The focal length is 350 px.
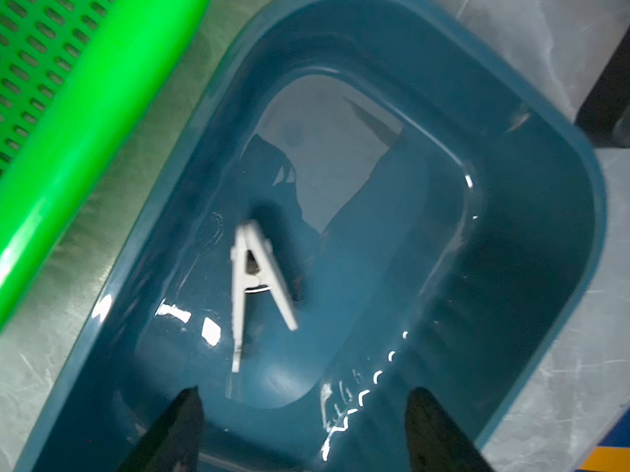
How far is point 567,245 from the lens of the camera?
0.504 feet

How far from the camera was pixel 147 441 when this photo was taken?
7.9cm

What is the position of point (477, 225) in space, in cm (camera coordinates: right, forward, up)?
(9.0, 19.4, 0.6)

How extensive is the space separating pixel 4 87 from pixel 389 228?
186mm

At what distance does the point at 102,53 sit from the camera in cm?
6.6

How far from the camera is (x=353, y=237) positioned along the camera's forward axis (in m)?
0.189

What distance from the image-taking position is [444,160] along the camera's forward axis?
0.183 meters

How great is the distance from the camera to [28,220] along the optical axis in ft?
0.228

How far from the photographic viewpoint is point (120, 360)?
0.180 metres

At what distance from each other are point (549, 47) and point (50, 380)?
316 mm

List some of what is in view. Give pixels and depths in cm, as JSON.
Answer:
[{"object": "tub", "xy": [559, 208], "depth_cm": 15.2}, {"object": "clothespin", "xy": [254, 284], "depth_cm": 17.8}]

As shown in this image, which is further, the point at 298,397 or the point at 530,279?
the point at 298,397

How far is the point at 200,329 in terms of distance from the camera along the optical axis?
0.614 ft

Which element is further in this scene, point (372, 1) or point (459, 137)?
point (459, 137)

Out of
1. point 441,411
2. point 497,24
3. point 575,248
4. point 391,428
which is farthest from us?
point 391,428

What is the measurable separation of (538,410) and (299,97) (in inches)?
10.48

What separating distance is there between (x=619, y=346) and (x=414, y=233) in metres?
0.195

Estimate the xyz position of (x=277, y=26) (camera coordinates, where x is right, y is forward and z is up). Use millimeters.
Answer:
(-11, 101, 59)
